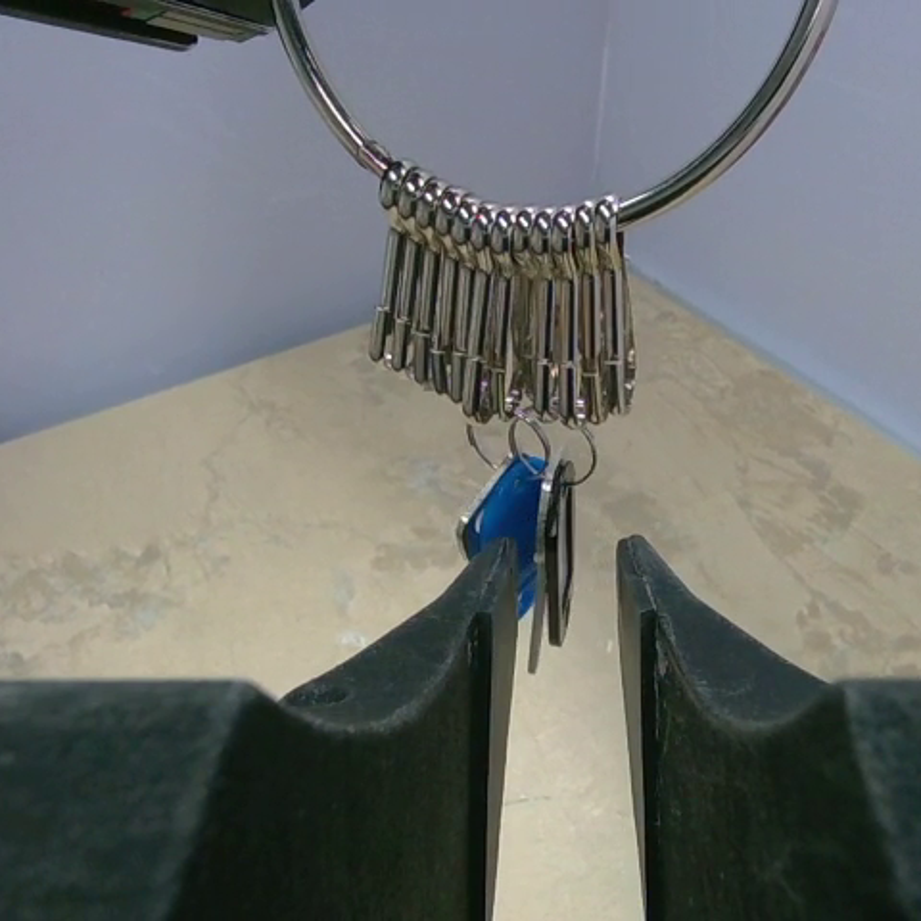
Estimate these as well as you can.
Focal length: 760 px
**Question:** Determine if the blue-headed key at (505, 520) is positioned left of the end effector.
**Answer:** yep

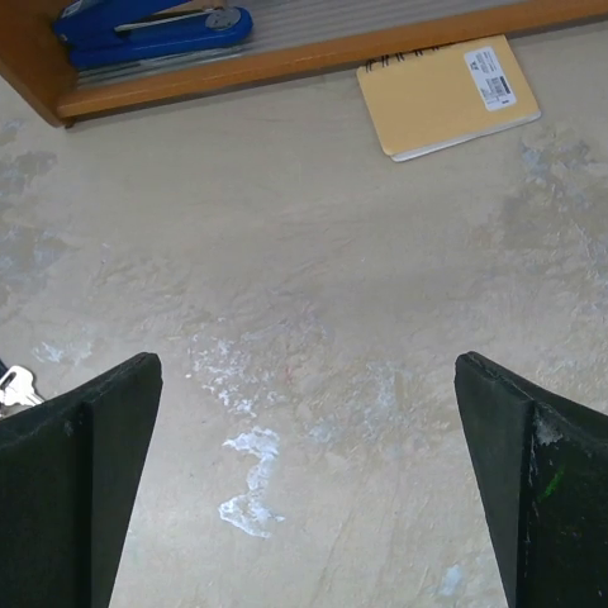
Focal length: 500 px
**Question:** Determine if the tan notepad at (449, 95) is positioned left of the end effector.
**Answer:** nope

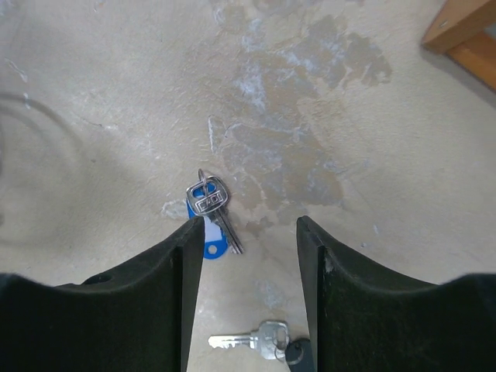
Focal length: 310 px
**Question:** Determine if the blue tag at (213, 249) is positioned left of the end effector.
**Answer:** yep

